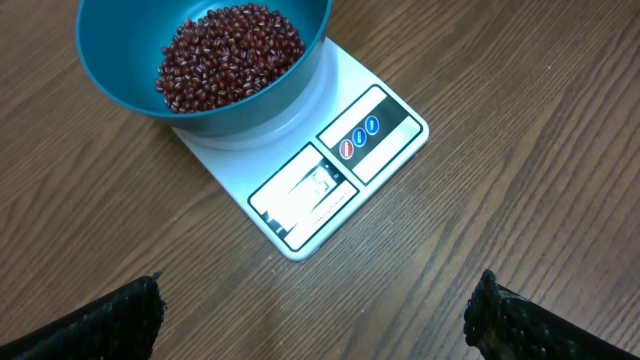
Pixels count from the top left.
The distance from the camera to point <107, 18> is 22.4 cm.
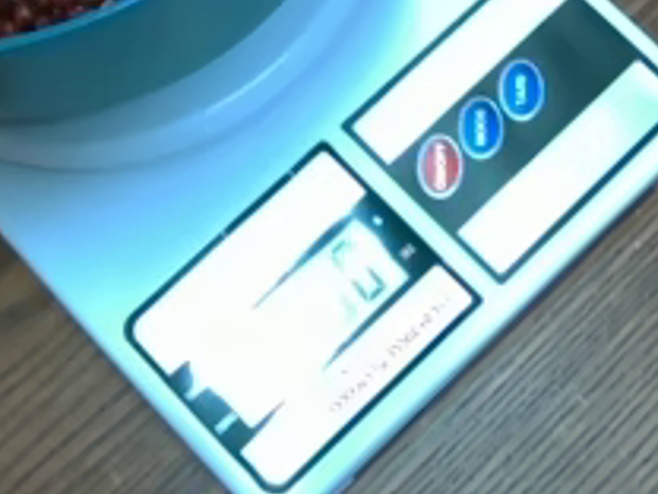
The distance from the camera to point <400, 349> is 24.2 cm.
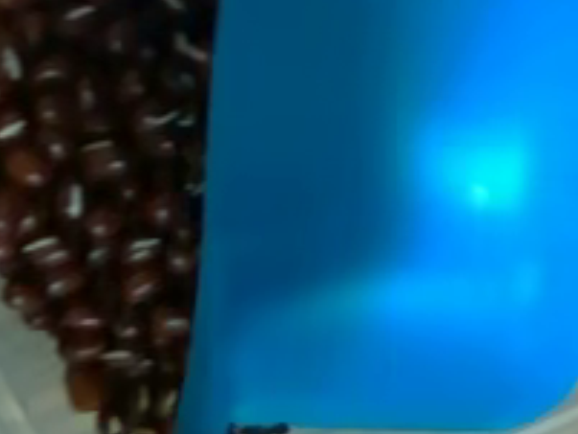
The distance from the camera to point <133, 372> is 15.4 cm.
